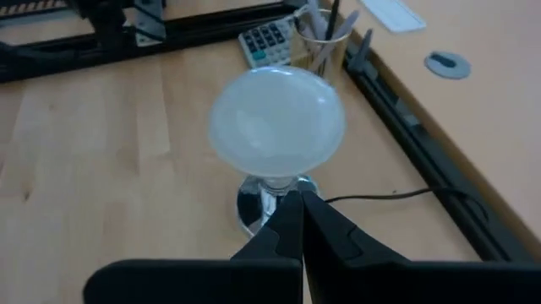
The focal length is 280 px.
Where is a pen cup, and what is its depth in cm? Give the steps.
Position in the image: (307, 46)
Edges: (292, 37), (343, 58)
Size in pixels = sqrt((343 - 292)^2 + (58 - 37)^2) = 55 px
Actual size ≈ 7.8 cm
Depth = focal length * actual size / size in pixels = 280 * 7.8 / 55 = 39.7 cm
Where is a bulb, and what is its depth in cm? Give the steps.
Position in the image: (276, 129)
Edges: (210, 122), (344, 122)
Size in pixels = 344 - 210 = 134 px
Actual size ≈ 9.4 cm
Depth = focal length * actual size / size in pixels = 280 * 9.4 / 134 = 19.6 cm
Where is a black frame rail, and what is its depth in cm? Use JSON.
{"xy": [196, 30], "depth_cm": 50.5}
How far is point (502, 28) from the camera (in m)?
0.54
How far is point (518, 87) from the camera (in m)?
0.44
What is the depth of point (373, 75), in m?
0.44
